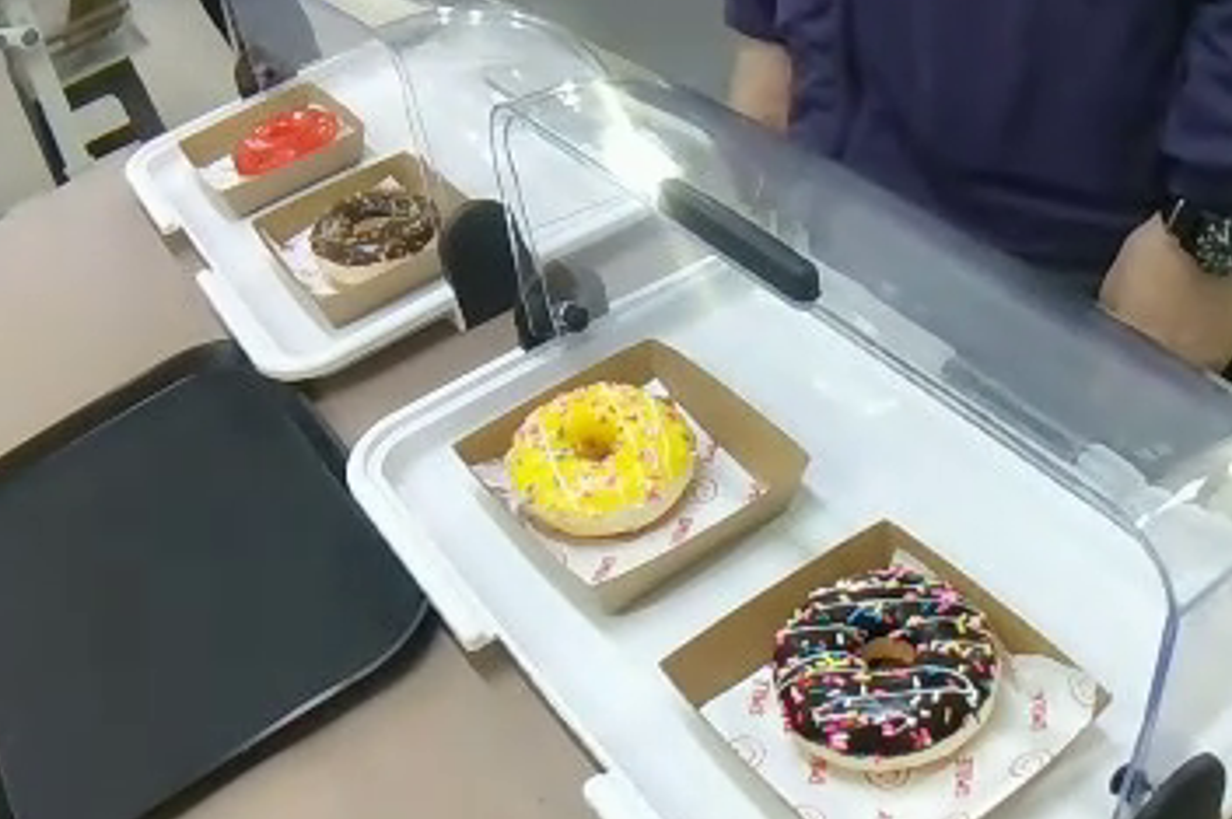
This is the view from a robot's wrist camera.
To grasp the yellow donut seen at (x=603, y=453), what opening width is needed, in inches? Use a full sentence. A grasp on the yellow donut seen at (x=603, y=453) requires a jaw opening of about 3.7 in.
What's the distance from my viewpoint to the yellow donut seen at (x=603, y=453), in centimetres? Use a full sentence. The estimated depth of the yellow donut seen at (x=603, y=453) from the camera is 63.6 cm.
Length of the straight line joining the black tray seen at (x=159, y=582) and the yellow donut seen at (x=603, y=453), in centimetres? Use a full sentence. A straight line from the black tray seen at (x=159, y=582) to the yellow donut seen at (x=603, y=453) would be 26.3 cm long.
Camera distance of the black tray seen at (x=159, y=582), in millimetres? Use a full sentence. Seen from the camera, the black tray seen at (x=159, y=582) lies at a depth of 644 mm.
